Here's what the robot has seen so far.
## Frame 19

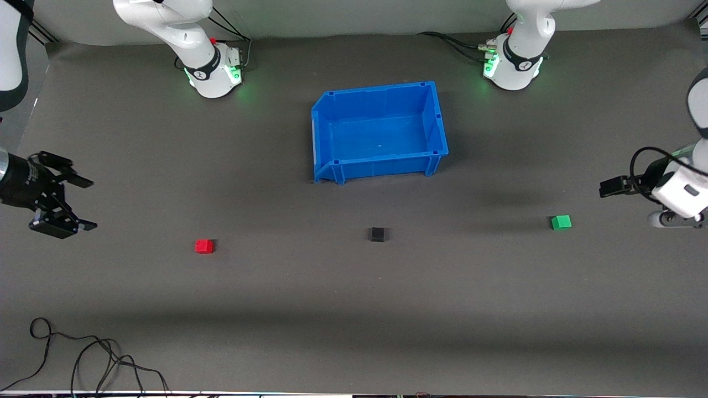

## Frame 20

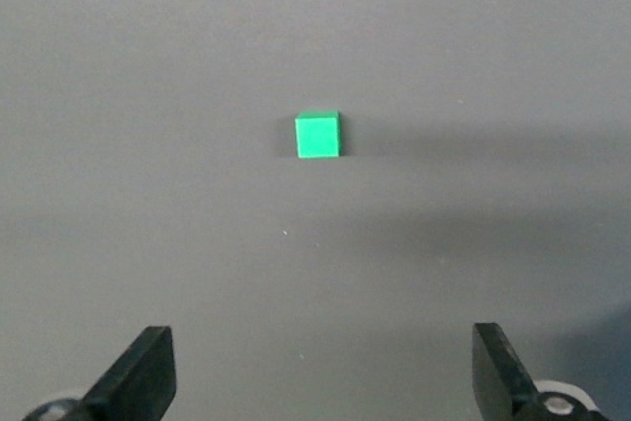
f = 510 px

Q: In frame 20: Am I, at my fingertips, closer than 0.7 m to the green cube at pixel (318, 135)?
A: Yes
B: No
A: A
